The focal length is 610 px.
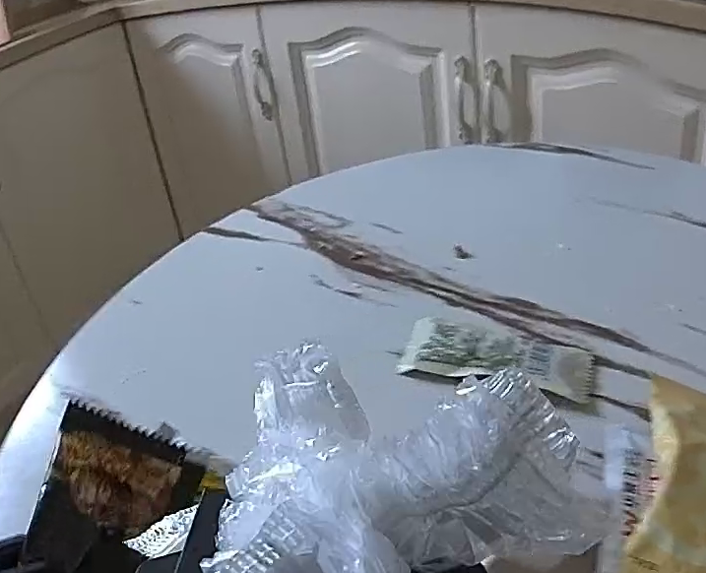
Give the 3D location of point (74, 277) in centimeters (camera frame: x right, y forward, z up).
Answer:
(-61.9, 126.3, 3.2)

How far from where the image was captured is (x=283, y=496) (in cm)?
9.3

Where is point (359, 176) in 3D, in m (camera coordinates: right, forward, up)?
(0.005, 0.432, 0.079)

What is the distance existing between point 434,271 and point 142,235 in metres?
1.22

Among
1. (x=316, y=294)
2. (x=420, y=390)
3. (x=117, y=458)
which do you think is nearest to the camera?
(x=117, y=458)

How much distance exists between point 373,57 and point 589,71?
0.35 meters

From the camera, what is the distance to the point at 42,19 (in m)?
1.50

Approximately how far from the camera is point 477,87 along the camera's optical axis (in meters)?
0.86

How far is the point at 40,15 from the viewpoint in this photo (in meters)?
1.51

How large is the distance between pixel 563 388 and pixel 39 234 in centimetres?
119.2

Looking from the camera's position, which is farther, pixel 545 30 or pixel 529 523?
pixel 545 30

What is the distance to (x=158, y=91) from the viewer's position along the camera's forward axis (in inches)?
49.64

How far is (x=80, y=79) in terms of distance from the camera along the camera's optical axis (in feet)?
3.77

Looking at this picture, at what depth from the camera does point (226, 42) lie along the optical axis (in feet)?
3.55

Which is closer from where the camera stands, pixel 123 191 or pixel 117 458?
pixel 117 458

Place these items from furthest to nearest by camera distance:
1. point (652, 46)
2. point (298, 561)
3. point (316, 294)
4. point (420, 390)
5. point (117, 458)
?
1. point (652, 46)
2. point (316, 294)
3. point (420, 390)
4. point (117, 458)
5. point (298, 561)

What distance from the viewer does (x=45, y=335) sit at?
1.23m

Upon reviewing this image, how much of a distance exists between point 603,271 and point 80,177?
1.18 m

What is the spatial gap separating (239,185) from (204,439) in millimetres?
1099

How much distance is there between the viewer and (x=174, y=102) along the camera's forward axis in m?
1.25

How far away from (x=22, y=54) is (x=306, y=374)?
1207 millimetres

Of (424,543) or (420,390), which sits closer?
(424,543)

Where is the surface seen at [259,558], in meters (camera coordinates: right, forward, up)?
(-0.014, 0.086, -0.041)
